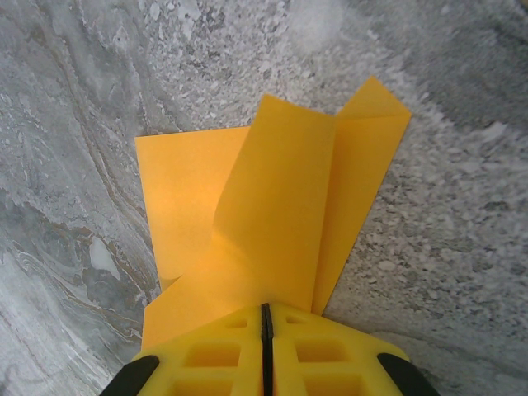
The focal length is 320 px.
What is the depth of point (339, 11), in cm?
6.2
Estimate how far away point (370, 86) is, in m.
0.063
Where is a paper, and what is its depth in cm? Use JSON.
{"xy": [257, 208], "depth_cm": 8.3}
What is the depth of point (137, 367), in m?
0.060
